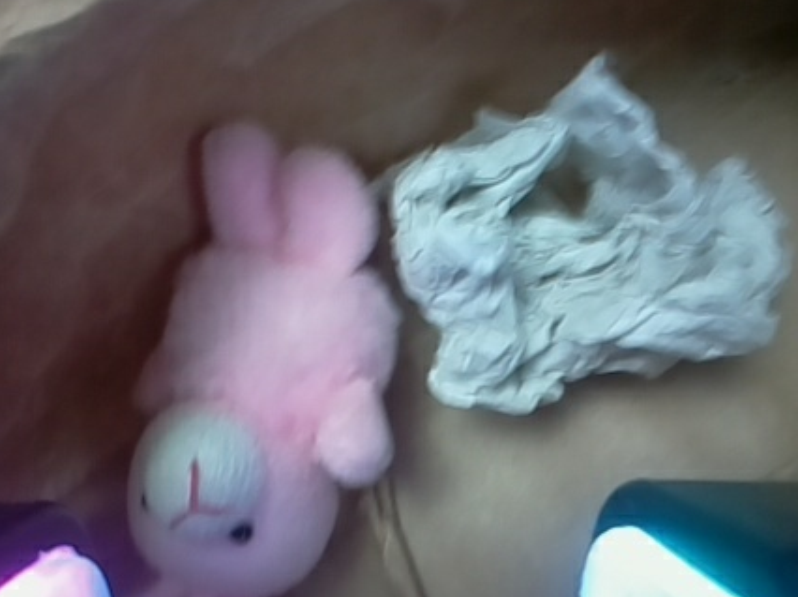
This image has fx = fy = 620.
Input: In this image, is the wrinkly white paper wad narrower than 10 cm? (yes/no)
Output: Yes.
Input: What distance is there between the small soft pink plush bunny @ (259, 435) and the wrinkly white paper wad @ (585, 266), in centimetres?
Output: ~5.9 cm.
